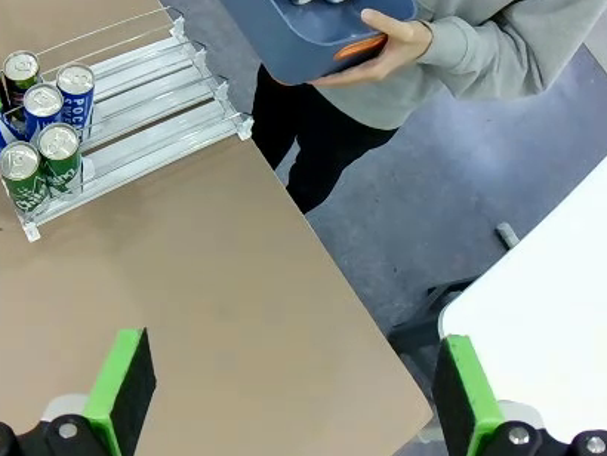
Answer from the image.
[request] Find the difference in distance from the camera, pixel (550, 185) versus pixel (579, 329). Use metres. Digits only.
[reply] 1.365
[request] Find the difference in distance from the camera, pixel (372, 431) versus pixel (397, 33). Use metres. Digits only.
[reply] 0.165
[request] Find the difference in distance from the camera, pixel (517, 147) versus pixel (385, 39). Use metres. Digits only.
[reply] 1.701
